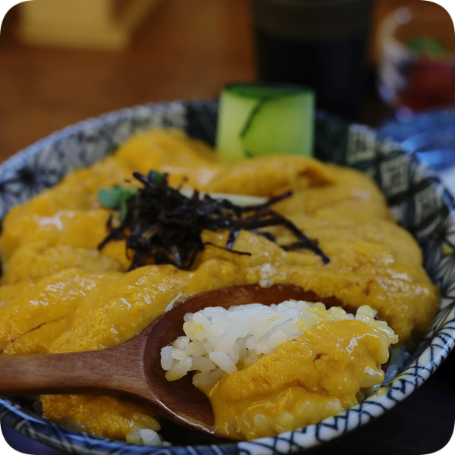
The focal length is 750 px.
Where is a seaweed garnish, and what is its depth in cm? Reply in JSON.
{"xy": [186, 221], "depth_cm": 18.0}
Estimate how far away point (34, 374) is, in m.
0.15
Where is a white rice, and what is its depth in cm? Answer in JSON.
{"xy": [247, 337], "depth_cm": 15.9}
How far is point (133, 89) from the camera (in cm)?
31.1
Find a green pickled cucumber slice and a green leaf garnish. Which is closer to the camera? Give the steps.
Green pickled cucumber slice: pixel (265, 121), depth ≈ 21.8 cm
Green leaf garnish: pixel (427, 46), depth ≈ 27.4 cm
Depths: 21.8 < 27.4
Closer to the camera: green pickled cucumber slice
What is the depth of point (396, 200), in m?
0.21
